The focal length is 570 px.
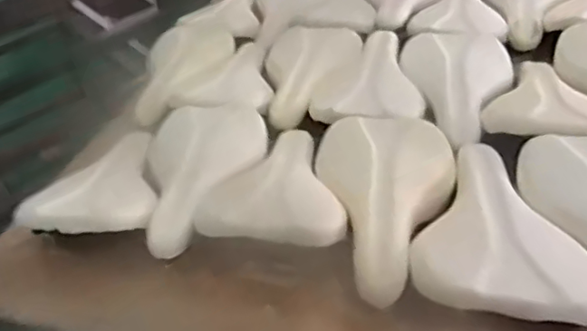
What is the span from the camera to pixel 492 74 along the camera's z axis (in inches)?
28.47

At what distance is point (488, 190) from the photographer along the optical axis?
52.5 centimetres

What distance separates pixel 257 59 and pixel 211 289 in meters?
0.419

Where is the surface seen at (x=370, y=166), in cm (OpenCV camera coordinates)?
(7.0, -0.1, 56.4)

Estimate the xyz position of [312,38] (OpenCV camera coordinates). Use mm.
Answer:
(24, -182, 813)

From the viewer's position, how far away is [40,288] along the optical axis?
0.505m

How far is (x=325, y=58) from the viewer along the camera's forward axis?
772 mm

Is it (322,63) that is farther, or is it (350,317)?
(322,63)

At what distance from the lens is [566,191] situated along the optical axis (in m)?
0.529

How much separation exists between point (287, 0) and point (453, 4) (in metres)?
0.252

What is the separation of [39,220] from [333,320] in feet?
0.879

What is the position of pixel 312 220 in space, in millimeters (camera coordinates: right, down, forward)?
(12, 43, 487)

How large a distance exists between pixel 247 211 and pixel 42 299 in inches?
7.76

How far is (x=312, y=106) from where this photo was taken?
0.688m

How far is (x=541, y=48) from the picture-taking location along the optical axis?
0.802 metres

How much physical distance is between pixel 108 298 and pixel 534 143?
1.357ft

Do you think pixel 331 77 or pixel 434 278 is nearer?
pixel 434 278

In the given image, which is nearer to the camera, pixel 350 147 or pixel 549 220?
pixel 549 220

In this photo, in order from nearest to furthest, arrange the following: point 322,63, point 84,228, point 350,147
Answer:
point 84,228, point 350,147, point 322,63

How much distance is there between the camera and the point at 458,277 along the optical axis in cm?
43.3

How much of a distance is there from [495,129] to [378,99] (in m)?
0.126

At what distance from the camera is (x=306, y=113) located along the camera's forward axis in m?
0.688

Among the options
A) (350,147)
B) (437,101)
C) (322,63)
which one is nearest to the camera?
(350,147)
